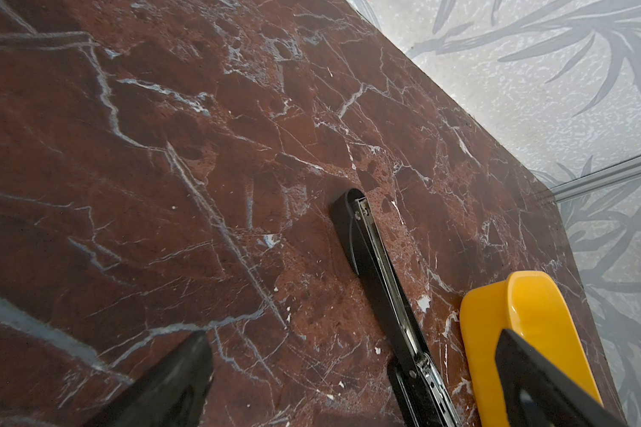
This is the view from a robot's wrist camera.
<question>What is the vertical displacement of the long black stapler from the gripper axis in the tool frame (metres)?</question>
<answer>down by 0.160</answer>
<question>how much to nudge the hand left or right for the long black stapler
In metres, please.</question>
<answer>right by 0.060</answer>
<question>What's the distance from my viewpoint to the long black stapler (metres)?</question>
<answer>0.221</answer>
